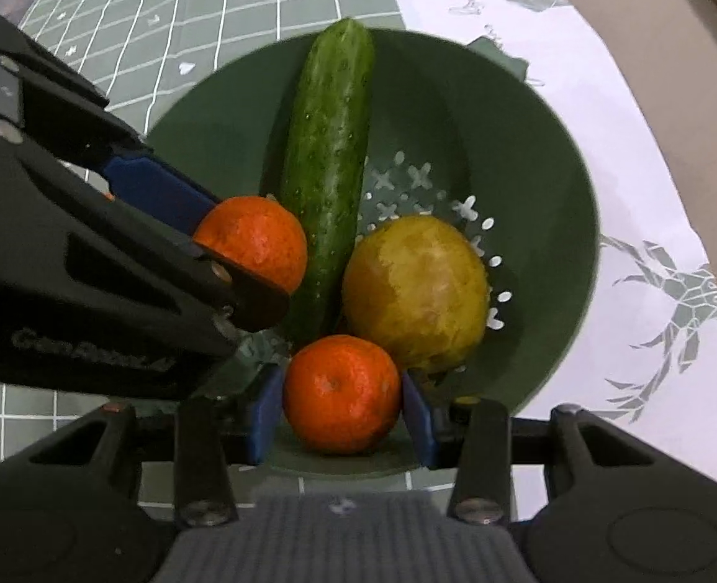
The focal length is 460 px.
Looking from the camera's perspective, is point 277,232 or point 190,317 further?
point 277,232

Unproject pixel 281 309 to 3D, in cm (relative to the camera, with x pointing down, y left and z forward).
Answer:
(0.6, 2.5, 14.9)

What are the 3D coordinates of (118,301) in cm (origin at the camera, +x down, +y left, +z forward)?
(0.2, 3.6, 6.3)

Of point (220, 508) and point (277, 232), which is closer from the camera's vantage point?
point (220, 508)

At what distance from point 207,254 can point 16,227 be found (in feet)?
0.211

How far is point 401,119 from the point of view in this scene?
0.769 ft

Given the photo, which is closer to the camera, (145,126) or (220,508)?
(220,508)

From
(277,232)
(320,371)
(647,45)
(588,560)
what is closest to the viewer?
(588,560)

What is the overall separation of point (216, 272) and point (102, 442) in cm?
5.3

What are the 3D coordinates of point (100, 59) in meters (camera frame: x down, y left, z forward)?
(-0.209, 0.236, 0.339)

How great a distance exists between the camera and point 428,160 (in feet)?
0.809

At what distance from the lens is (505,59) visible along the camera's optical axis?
18.2cm

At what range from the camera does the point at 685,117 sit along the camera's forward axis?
0.263m

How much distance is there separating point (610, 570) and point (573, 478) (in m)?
0.021

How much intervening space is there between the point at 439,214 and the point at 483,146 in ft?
0.154

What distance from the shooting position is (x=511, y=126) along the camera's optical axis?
19.3 centimetres

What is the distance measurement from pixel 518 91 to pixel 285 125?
0.124 meters

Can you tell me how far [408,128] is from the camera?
0.777 ft

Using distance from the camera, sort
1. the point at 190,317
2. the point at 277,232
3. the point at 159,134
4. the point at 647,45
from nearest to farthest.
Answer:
the point at 190,317 < the point at 277,232 < the point at 159,134 < the point at 647,45

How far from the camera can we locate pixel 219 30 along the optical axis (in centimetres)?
33.0

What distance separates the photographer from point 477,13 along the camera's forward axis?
1.024ft

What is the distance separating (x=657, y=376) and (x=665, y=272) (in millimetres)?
62

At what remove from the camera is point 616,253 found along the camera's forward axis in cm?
23.1
